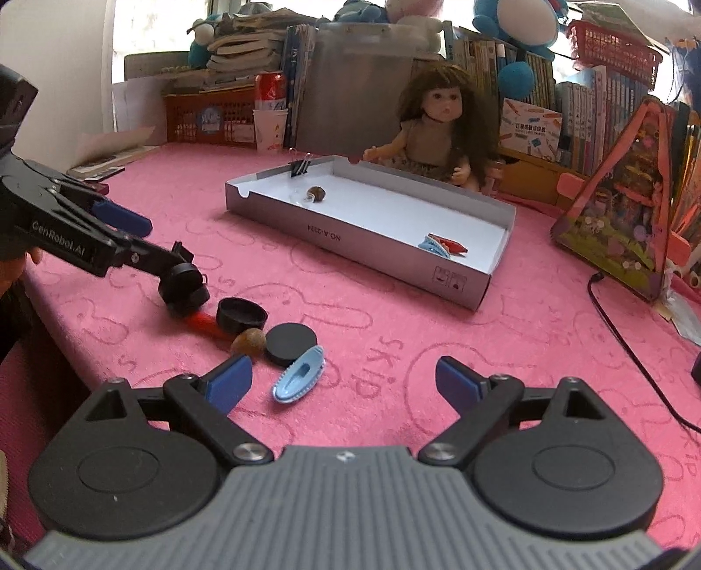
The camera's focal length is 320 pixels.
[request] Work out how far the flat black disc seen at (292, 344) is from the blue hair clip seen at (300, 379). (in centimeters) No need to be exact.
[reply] 3 centimeters
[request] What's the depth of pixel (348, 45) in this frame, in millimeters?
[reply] 558 millimeters
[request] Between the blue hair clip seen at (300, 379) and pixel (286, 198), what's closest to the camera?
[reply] the blue hair clip seen at (300, 379)
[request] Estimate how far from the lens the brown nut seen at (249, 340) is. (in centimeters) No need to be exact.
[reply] 18 centimeters
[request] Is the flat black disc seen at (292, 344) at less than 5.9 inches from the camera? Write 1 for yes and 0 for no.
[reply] 0
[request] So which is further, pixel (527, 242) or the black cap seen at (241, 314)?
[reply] pixel (527, 242)
